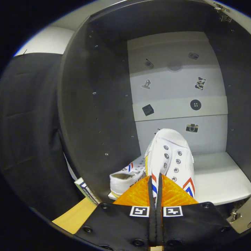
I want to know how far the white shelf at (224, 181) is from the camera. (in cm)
Close to 15.7 centimetres.
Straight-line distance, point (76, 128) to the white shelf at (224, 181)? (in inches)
Roughly 13.5 inches in a straight line.
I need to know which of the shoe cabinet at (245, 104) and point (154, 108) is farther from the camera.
My answer is point (154, 108).
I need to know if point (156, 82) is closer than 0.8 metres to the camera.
Yes.
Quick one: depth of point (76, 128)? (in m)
The camera is 0.195 metres from point (76, 128).
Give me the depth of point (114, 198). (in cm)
21.0 centimetres or so.
